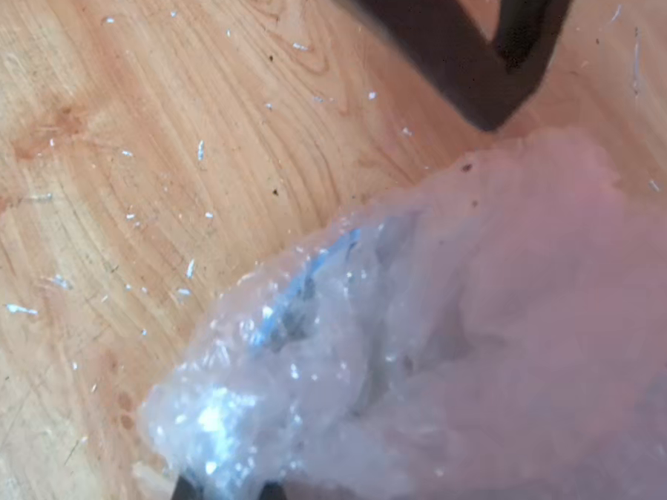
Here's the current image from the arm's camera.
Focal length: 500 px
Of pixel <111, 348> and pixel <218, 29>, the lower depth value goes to pixel <111, 348>.
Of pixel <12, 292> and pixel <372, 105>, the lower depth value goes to pixel <12, 292>.
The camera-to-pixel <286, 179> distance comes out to 17.4 centimeters.
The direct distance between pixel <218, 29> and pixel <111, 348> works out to 11.7 centimeters.
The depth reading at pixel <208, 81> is 17.5 centimeters.
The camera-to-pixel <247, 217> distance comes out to 16.7 centimeters.
